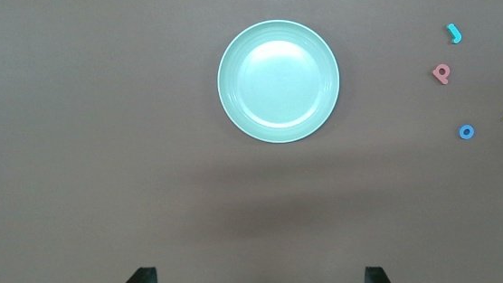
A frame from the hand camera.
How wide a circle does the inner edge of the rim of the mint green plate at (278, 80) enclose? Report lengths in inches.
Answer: ~7.2 inches
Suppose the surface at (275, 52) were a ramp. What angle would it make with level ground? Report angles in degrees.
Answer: ~2°
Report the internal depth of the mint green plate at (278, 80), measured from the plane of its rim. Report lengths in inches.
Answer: ~0.6 inches
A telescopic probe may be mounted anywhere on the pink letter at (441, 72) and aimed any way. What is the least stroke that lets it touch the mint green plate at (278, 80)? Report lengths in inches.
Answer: ~6.3 inches
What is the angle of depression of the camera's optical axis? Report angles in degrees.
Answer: ~78°
